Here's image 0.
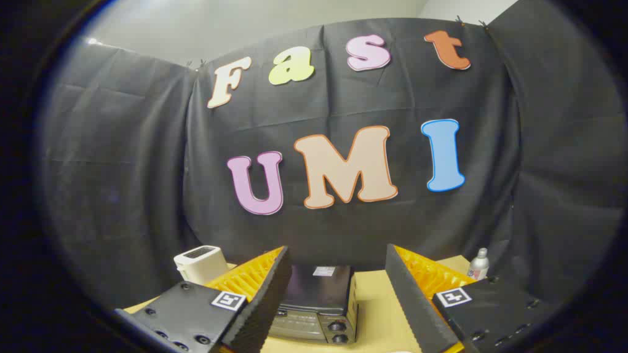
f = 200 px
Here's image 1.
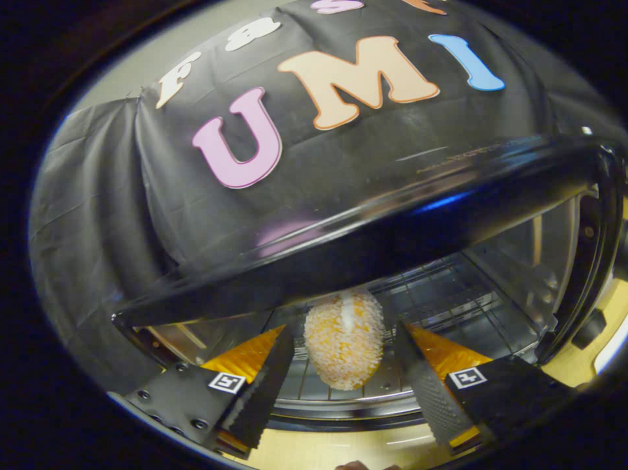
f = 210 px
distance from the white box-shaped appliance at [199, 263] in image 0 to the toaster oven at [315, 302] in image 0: 50.8 centimetres
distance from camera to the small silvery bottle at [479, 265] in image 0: 33.9 centimetres
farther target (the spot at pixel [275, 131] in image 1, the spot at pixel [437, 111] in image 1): The spot at pixel [275, 131] in image 1
